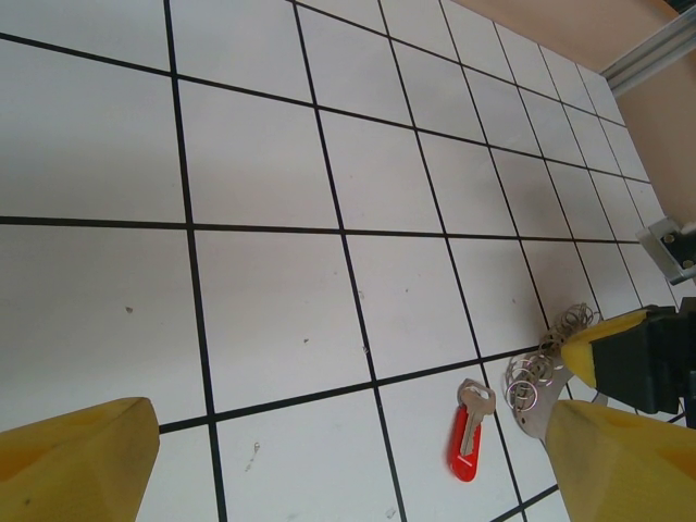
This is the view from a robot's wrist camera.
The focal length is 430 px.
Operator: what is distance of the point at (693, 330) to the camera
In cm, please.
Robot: roughly 27.0 centimeters
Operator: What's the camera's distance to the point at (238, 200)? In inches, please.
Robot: roughly 10.0 inches
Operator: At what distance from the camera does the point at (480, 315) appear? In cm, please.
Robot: roughly 33.5 centimeters
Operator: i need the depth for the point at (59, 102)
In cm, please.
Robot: roughly 21.7 centimeters
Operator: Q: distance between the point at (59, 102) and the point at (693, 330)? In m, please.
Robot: roughly 0.391 meters
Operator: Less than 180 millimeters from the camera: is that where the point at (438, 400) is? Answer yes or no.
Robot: no
